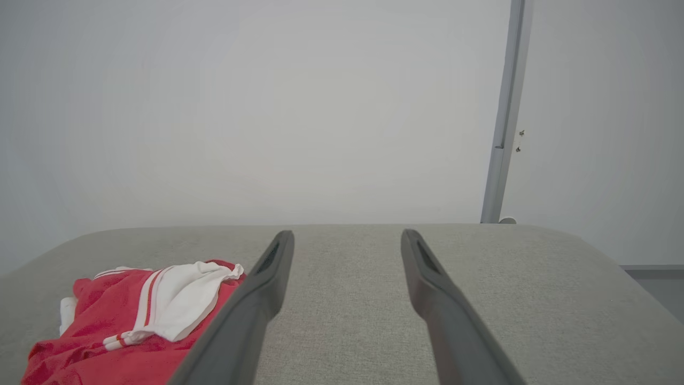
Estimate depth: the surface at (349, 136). 60.4 cm
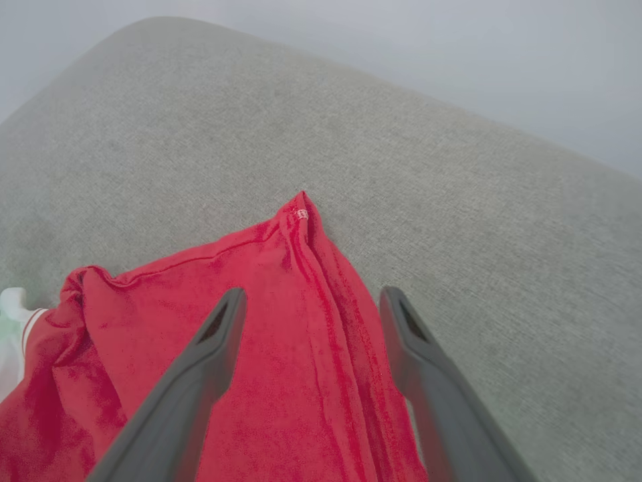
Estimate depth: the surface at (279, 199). 25.5 cm
